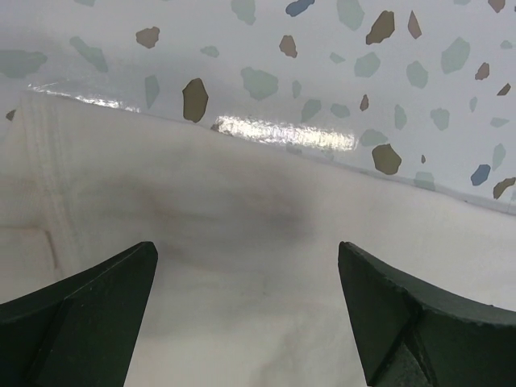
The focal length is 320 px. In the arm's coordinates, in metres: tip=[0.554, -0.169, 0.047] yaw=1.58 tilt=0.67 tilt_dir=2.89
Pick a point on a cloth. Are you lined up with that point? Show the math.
Cloth: pixel (246, 221)
Where the gripper would land, going straight down: (238, 231)
Offset right in the image ~ 0.004 m
Offset up in the image ~ 0.006 m
Image right, in the arm's axes = (cos(yaw), sin(yaw)) = (cos(1.58), sin(1.58)) = (-0.009, 1.000)
Image up, in the arm's axes = (-sin(yaw), cos(yaw)) = (-1.000, -0.009)
Move = offset right * image right + offset up * image up = 0.004 * (-0.009, 1.000) + 0.006 * (-1.000, -0.009) = (-0.006, 0.004) m
Target = tip + move = (0.554, -0.169) + (-0.006, 0.004) = (0.548, -0.165) m
Length of the move = sqrt((-0.006)**2 + 0.004**2) = 0.007 m
Lined up (within 0.02 m)? 0.007 < 0.02, so yes
